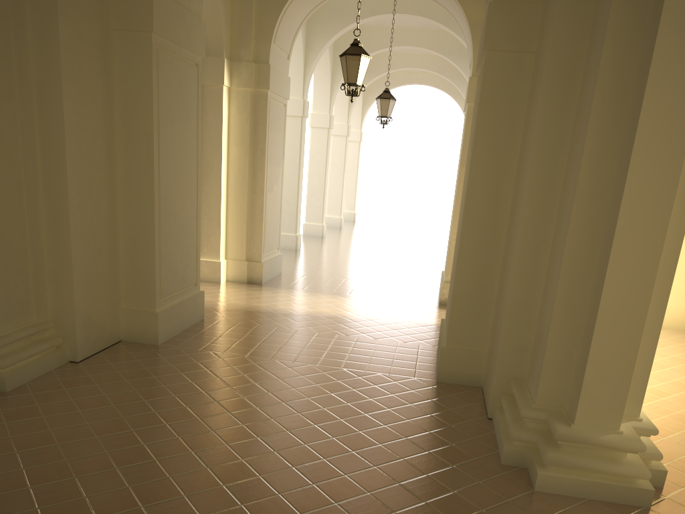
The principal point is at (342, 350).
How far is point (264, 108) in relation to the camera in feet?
35.3

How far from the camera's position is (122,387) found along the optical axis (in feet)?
19.7

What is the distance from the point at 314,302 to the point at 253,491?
6481mm

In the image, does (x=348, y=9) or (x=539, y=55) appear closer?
(x=539, y=55)

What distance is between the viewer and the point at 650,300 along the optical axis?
435cm

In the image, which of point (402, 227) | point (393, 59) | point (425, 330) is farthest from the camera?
point (402, 227)

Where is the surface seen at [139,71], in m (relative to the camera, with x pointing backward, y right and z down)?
(-6.55, -2.27, -3.12)

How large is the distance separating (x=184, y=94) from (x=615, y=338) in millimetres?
5893

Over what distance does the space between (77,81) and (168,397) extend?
11.0 ft

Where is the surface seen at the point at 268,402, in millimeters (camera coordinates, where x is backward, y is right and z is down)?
(-5926, -748, 526)

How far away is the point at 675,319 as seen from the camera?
10640mm

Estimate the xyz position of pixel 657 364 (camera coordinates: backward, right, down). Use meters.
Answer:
(-8.40, 4.52, 0.20)

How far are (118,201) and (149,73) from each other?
1.48 meters

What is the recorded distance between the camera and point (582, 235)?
4.63 metres

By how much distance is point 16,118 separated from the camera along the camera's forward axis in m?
5.65

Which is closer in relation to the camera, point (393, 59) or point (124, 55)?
point (124, 55)

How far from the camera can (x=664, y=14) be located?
384 cm

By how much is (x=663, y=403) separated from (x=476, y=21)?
6990 millimetres

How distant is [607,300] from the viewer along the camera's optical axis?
4.41m

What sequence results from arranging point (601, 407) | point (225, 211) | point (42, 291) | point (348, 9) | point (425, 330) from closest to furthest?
point (601, 407) < point (42, 291) < point (425, 330) < point (225, 211) < point (348, 9)

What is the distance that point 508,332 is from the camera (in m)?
5.70

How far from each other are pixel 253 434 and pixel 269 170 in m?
7.52
